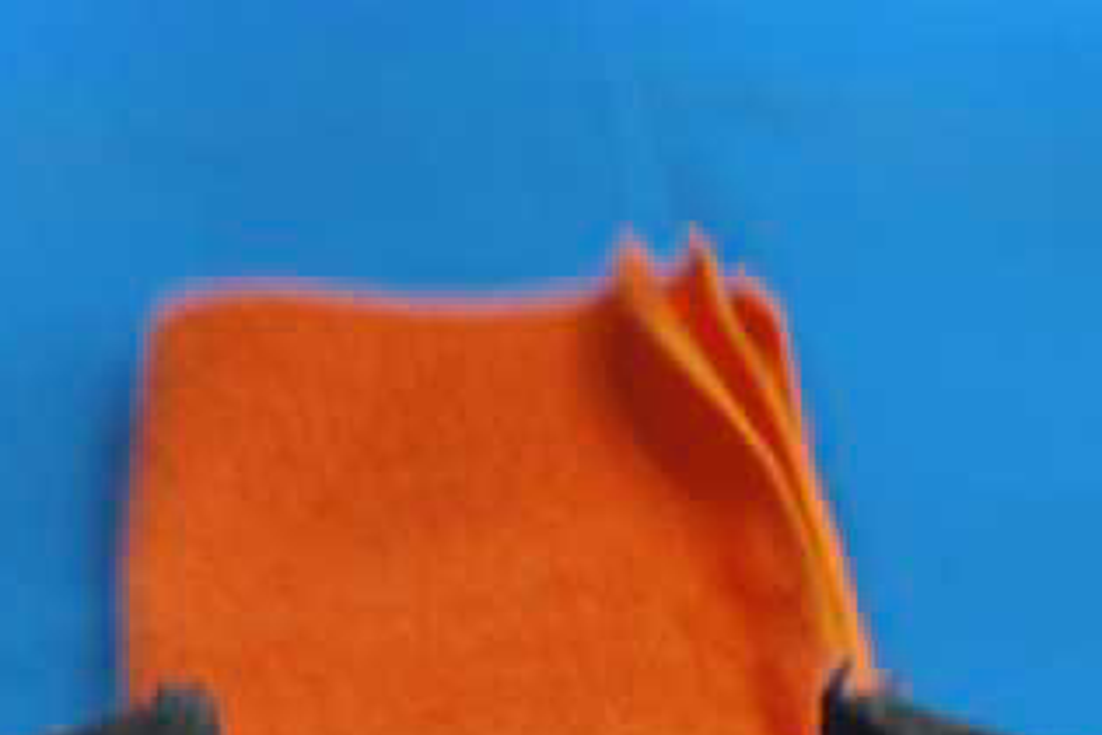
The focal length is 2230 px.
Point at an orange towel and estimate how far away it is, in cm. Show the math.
Pixel: (491, 565)
Opposite edges: (126, 614), (832, 531)
Span in pixels = sqrt((832 - 126)**2 + (614 - 531)**2) = 711 px
Physical span ~ 14.4 cm
Distance = focal length * physical span / span in pixels = 2230 * 14.4 / 711 = 45.2 cm
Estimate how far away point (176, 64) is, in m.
0.587
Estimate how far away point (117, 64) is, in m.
0.589
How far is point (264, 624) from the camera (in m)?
0.450
